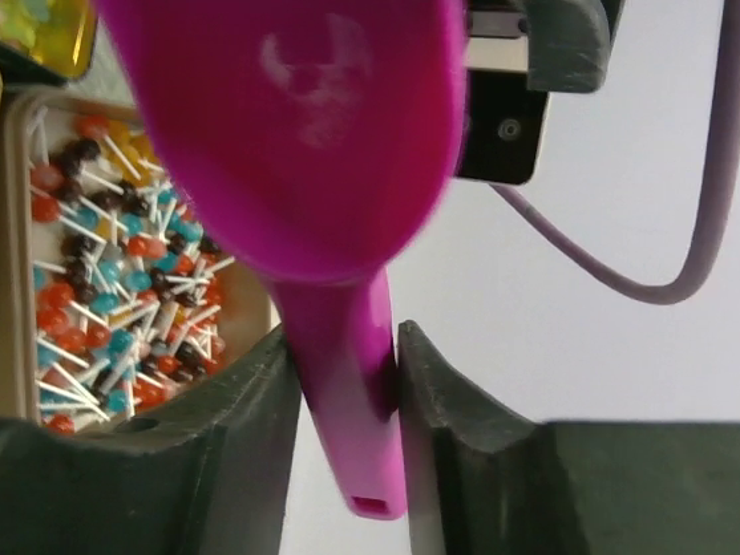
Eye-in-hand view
From this vantage point, how far off is pixel <618, 57>? Report lengths in centimeters. 52.3 cm
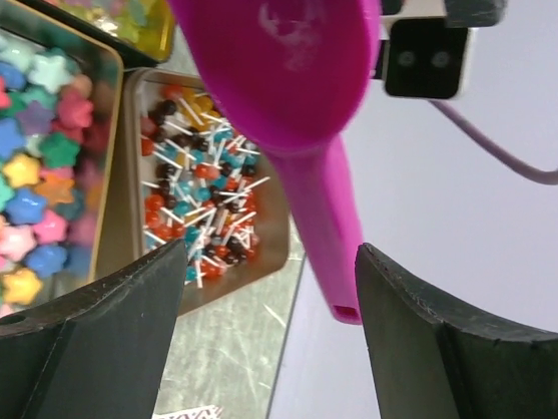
From this vantage point, how far off is pixel <394, 231>? Report lengths in centimeters. 52.1 cm
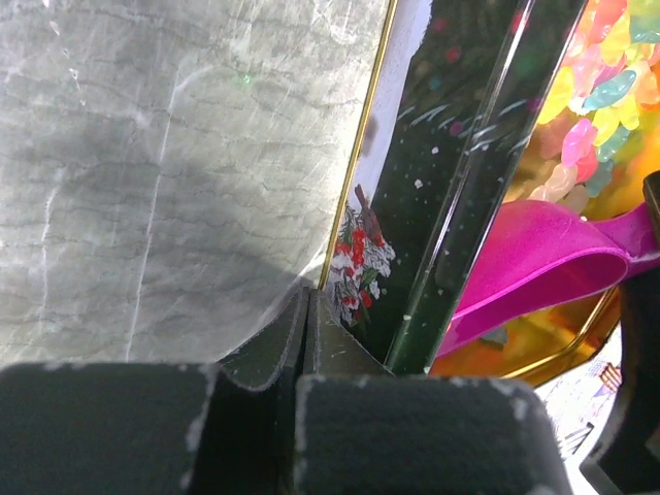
From this vantage point, how far off is pixel <18, 36>? Report lengths in centimeters. 7.6 cm
